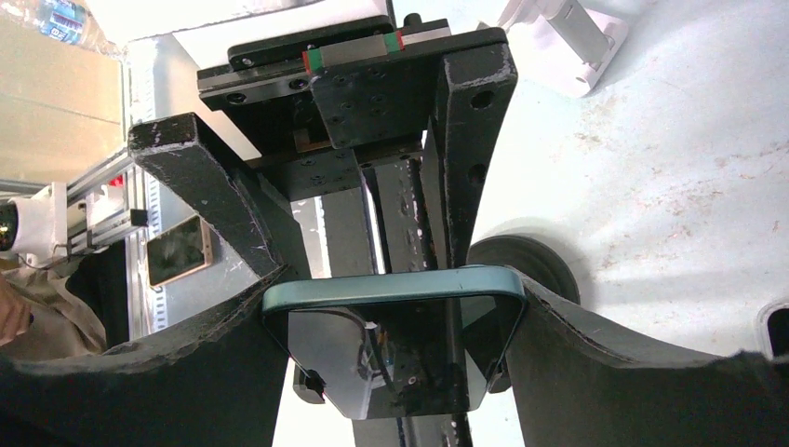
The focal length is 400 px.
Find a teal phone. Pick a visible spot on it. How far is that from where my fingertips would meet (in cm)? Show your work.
Where the fingertips would meet: at (395, 272), depth ≈ 14.9 cm
Teal phone: at (398, 337), depth ≈ 11.7 cm
Forward = object depth − fingertip depth = 11.7 − 14.9 = -3.2 cm
Right of the fingertips ≈ 0.1 cm
Down from the fingertips ≈ 1.5 cm
Straight-line distance = √(forward² + right² + down²) = √((-3.2)² + 0.1² + 1.5²) = 3.5 cm
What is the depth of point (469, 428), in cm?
35.9
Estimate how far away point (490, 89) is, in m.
0.116
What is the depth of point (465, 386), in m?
0.156
